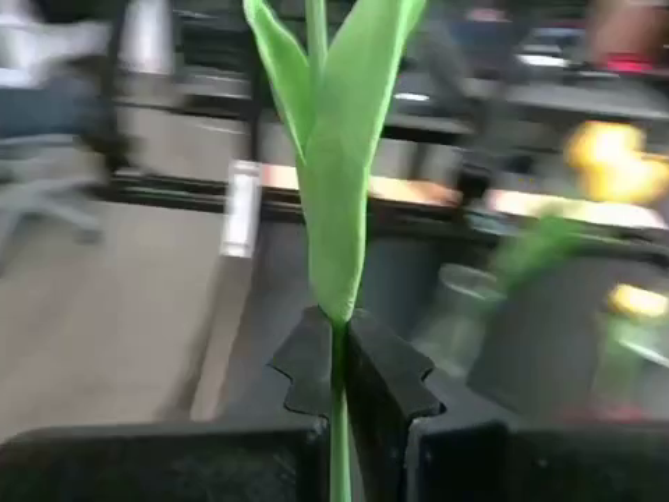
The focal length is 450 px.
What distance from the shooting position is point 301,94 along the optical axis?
0.302 feet

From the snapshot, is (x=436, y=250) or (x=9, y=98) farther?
(x=9, y=98)

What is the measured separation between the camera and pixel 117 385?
1.404 metres

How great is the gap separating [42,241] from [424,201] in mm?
1775

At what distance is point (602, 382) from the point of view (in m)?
0.597

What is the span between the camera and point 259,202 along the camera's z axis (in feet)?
2.548

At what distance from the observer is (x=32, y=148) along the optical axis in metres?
1.639

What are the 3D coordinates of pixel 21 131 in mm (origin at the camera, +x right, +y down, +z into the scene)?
(-1150, -439, 1571)

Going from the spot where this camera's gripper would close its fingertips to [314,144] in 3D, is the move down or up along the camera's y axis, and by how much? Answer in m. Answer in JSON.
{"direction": "up", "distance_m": 0.041}

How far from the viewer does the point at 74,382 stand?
138.7 centimetres

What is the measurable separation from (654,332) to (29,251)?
2099mm

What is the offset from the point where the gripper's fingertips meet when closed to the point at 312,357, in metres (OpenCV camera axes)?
(-0.007, -0.001, -0.033)

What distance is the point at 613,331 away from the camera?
2.202 ft

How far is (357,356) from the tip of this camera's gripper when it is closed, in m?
0.025

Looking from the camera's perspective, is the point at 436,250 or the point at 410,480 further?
the point at 436,250

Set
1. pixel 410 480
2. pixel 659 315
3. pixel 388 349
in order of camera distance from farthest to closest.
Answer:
pixel 659 315 > pixel 388 349 > pixel 410 480

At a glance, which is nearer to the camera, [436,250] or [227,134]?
[436,250]

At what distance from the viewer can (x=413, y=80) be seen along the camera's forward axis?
120.0 centimetres

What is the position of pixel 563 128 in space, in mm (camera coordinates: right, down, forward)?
(494, -264, 1008)

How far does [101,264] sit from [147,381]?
0.653m

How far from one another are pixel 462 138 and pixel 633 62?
1.675m

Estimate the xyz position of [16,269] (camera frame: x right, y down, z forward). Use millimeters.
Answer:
(-1294, 76, 1737)

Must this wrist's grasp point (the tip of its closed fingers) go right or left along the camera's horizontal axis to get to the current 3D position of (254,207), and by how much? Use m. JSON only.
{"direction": "left", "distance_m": 0.137}

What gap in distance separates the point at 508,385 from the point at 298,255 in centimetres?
34.8

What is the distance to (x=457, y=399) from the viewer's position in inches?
2.56

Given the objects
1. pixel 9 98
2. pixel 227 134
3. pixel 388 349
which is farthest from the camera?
pixel 227 134
